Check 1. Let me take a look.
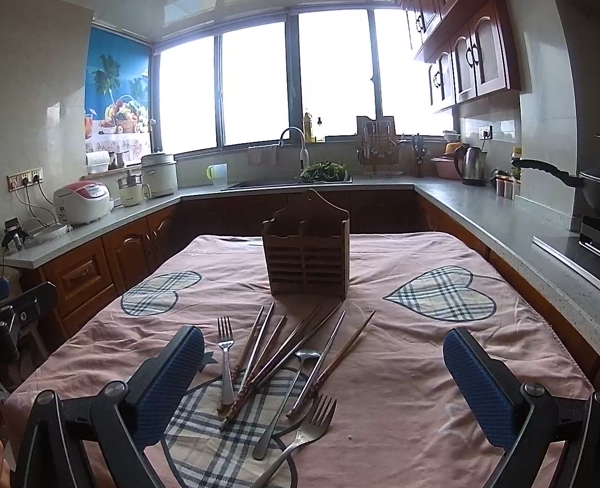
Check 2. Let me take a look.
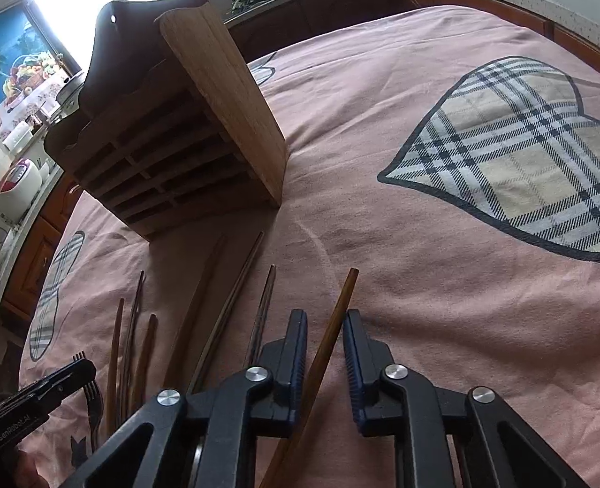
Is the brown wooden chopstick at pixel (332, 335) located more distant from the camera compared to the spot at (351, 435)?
Yes
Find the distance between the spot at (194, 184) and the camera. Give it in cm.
17.6 centimeters
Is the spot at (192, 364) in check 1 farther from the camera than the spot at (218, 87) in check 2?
No
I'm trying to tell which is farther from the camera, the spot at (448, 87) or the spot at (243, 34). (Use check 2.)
The spot at (243, 34)
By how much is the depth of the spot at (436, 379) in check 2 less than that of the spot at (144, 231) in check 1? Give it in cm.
130.3 centimeters
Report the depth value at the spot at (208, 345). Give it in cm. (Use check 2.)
14.5 centimeters
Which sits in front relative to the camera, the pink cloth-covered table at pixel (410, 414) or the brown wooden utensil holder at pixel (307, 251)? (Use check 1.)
The pink cloth-covered table
